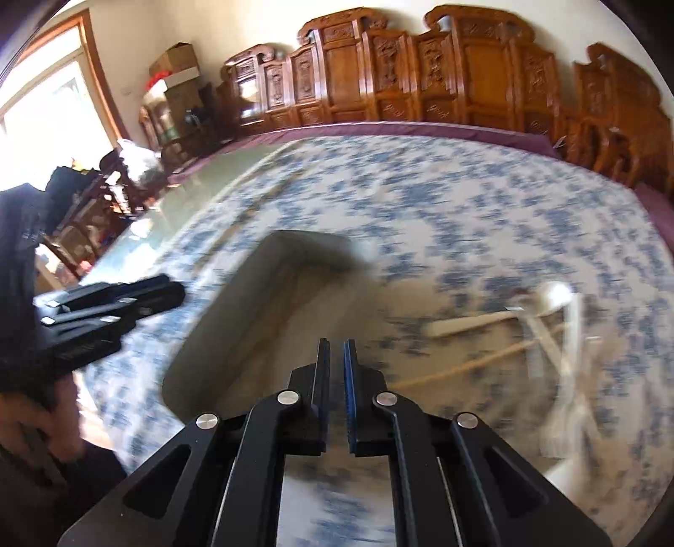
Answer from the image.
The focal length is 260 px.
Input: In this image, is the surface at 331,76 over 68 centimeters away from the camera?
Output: yes
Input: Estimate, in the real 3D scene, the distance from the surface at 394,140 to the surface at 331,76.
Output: approx. 92.9 centimeters
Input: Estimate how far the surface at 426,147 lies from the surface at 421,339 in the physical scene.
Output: approx. 46.0 centimeters
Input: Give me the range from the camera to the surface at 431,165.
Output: approx. 42.4 centimeters
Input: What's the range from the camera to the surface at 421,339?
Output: approx. 21.4 centimeters
